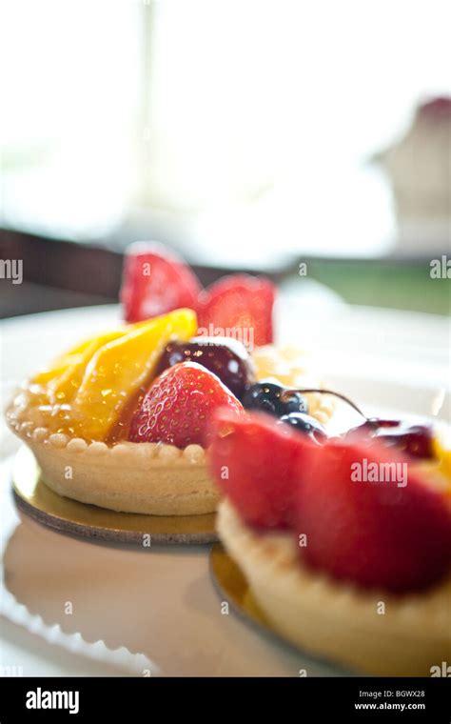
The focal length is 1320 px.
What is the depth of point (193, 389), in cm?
39.3
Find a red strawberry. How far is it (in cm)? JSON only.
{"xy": [256, 466], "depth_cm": 32.7}
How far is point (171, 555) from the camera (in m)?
0.39
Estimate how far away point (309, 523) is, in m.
0.32
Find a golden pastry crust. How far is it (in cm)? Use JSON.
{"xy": [119, 471], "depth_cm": 40.2}
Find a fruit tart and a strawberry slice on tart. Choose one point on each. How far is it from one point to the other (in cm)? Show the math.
Fruit tart: at (158, 391), depth ~ 40.0 cm
Strawberry slice on tart: at (182, 407), depth ~ 39.5 cm
Offset in the image plane ~ 0.9 cm
Depth offset = 40.0 - 39.5 = 0.5 cm
Straight-line distance = sqrt(offset in the image plane**2 + depth offset**2) = sqrt(0.9**2 + 0.5**2) = 1.0 cm
